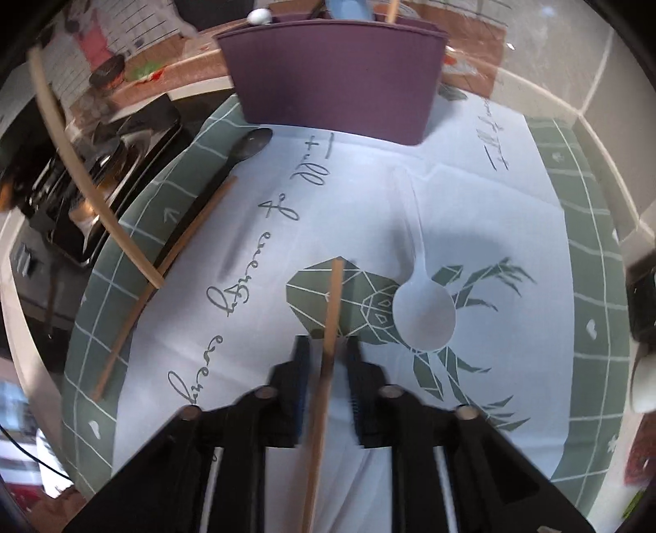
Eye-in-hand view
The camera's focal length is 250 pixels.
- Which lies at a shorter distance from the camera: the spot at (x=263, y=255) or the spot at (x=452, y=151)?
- the spot at (x=263, y=255)
